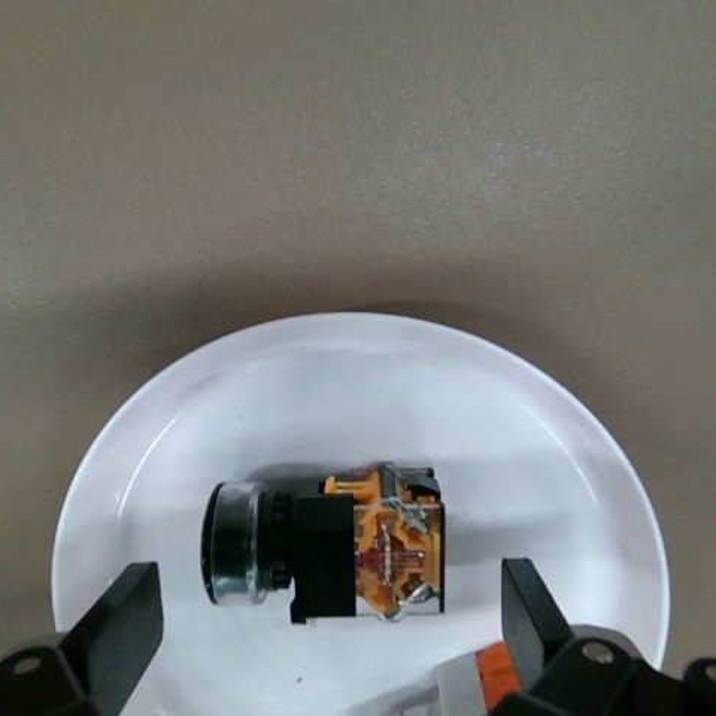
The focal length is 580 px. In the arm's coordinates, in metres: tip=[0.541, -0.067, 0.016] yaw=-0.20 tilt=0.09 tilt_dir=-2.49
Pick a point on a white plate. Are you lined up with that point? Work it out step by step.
White plate: pixel (333, 388)
Where the gripper would land: (330, 570)
Offset right in the picture ≈ 0.000 m
Offset up in the picture ≈ 0.049 m
Picture right, in the arm's axes = (cos(yaw), sin(yaw)) = (cos(-0.20), sin(-0.20)) = (0.980, -0.199)
Picture up, in the arm's axes = (-sin(yaw), cos(yaw)) = (0.199, 0.980)
Move = offset right × picture right + offset up × picture up = 0.000 × (0.980, -0.199) + 0.049 × (0.199, 0.980) = (0.010, 0.048) m
Target = tip + move = (0.541, -0.067) + (0.010, 0.048) = (0.551, -0.019) m
Length of the move = √(0.010² + 0.048²) = 0.049 m
Lined up (within 0.02 m)? 0.049 ≥ 0.02, so no
